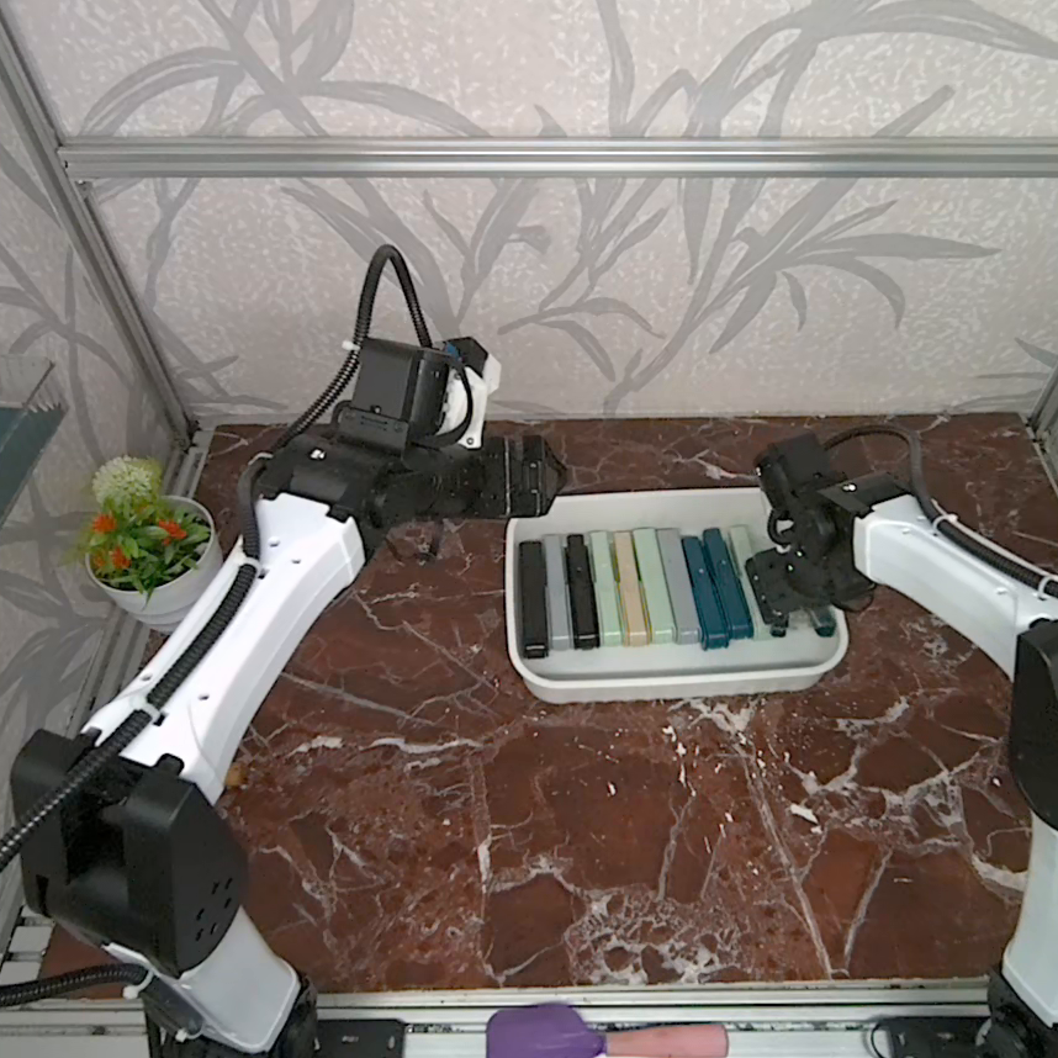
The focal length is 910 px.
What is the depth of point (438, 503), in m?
0.69
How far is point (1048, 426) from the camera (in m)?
1.25
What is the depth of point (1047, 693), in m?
0.51
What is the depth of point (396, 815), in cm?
89.1
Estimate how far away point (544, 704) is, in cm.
95.9
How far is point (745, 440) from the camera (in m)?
1.22
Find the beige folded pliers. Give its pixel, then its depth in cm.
(635, 625), 99.1 cm
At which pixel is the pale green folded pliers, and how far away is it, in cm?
(647, 545), 106.0 cm
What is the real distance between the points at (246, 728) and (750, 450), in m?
0.84
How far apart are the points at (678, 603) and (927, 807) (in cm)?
32.1
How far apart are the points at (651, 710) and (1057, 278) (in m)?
0.72
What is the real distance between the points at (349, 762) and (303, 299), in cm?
56.2
